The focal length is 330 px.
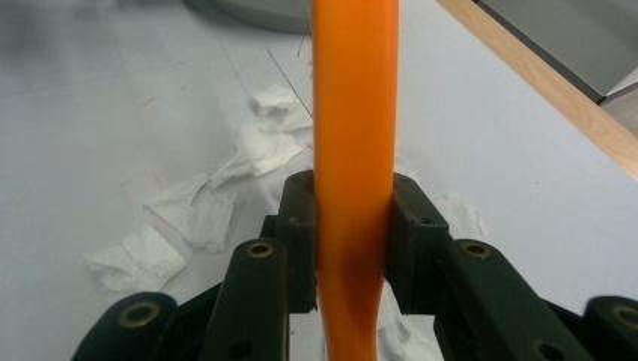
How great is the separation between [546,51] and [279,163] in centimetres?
166.6

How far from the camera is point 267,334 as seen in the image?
4.9 centimetres

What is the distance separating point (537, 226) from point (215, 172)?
0.845ft

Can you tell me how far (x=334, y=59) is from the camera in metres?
0.081

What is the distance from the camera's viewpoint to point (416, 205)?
84 mm

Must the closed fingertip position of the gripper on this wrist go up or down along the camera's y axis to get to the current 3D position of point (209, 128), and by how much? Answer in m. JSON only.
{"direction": "up", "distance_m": 0.049}

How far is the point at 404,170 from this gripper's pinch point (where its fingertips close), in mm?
172

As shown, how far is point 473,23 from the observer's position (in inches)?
17.69

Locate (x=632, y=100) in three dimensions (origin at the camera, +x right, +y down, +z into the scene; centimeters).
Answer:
(145.0, -36.9, 150.2)

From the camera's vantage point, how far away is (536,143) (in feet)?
1.030

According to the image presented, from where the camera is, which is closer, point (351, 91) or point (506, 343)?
point (506, 343)

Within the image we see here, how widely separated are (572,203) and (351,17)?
297 millimetres

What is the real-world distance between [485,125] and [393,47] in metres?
0.276

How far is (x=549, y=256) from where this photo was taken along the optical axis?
248 mm

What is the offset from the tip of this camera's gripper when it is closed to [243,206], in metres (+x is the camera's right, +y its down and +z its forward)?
(-0.063, 0.013, 0.121)

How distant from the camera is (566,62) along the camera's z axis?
1384 mm

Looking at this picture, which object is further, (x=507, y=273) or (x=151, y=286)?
(x=151, y=286)

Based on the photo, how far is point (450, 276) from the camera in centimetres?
6.8

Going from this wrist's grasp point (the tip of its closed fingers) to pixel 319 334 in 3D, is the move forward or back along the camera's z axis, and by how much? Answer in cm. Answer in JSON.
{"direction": "forward", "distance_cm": 8.3}

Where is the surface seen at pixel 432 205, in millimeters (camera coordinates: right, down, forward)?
(29, 7, 84)

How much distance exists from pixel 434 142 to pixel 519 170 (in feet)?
0.264

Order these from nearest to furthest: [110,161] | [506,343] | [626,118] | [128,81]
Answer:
[506,343], [110,161], [128,81], [626,118]

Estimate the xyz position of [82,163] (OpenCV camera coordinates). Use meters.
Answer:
(-0.170, -0.012, 0.233)

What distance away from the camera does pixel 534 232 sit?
25.8cm

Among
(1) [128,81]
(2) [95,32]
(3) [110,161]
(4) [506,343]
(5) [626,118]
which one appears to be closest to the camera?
(4) [506,343]

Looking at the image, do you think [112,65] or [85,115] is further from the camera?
[112,65]

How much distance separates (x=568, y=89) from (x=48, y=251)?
53.7 centimetres
